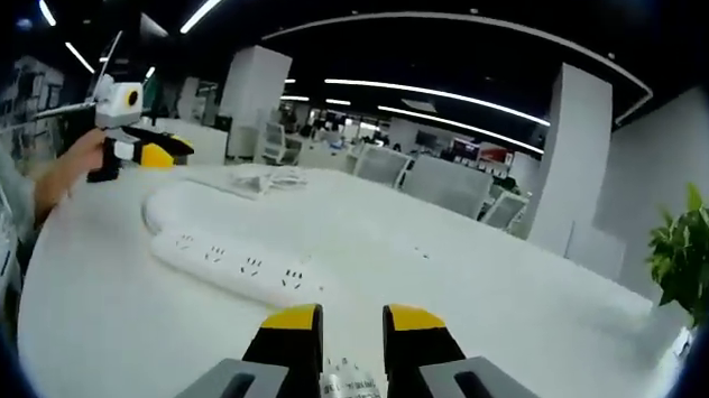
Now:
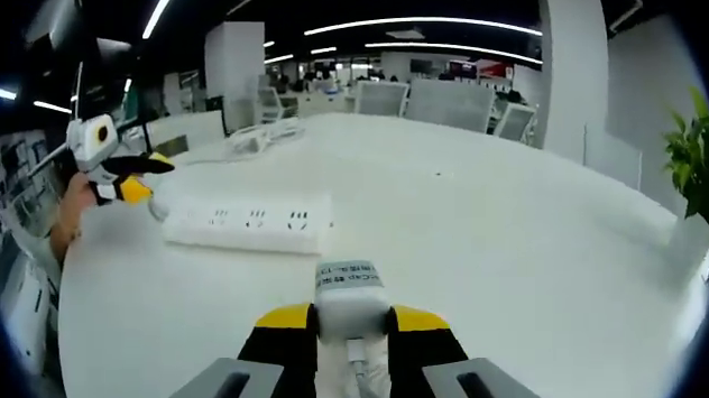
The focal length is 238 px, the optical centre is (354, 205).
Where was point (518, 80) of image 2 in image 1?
[516, 167]
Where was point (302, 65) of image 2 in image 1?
[314, 111]
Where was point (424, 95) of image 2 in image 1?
[424, 171]
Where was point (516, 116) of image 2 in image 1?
[508, 204]
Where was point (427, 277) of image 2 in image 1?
hidden
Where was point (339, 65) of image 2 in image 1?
[348, 120]
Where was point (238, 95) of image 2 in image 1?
[247, 122]
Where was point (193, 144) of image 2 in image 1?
[194, 159]
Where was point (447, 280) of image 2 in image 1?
hidden
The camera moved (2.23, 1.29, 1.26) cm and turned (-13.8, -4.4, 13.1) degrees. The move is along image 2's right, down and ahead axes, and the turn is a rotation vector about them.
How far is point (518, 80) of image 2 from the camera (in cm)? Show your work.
In image 1: (516, 167)
Lens distortion: too large to triangulate
Depth ≈ 303.5 cm
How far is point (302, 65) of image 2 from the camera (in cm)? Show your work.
In image 1: (314, 111)
Lens distortion: too large to triangulate
Depth ≈ 449.8 cm
